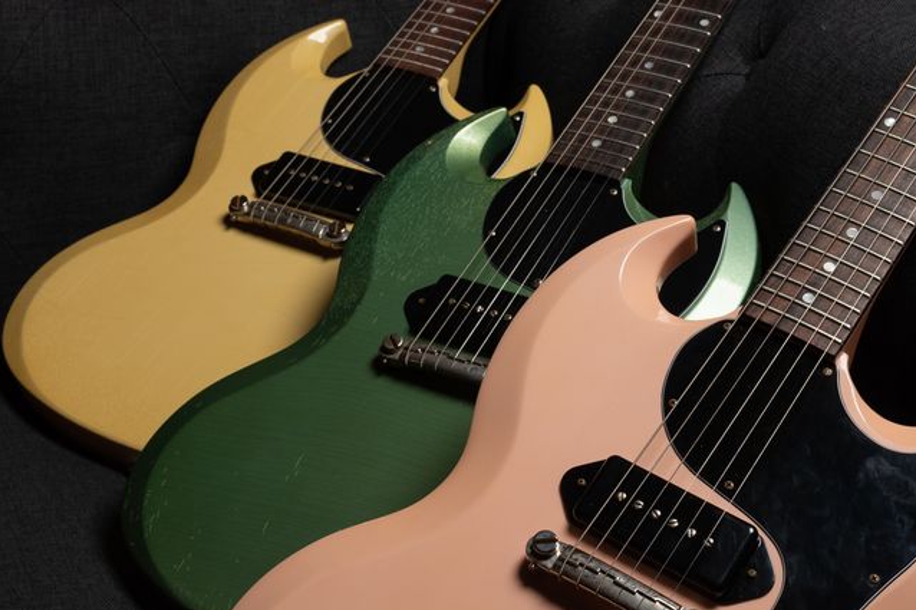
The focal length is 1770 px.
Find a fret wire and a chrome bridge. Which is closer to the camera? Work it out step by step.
Fret wire: at (829, 273), depth ≈ 96.0 cm
Chrome bridge: at (619, 590), depth ≈ 86.5 cm
Depths: 86.5 < 96.0
Closer: chrome bridge
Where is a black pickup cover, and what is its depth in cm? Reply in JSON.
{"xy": [668, 528], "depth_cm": 88.6}
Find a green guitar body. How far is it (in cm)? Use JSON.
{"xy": [335, 391], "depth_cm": 104.9}
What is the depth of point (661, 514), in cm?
89.1
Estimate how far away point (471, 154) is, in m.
1.170
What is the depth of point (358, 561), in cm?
88.7
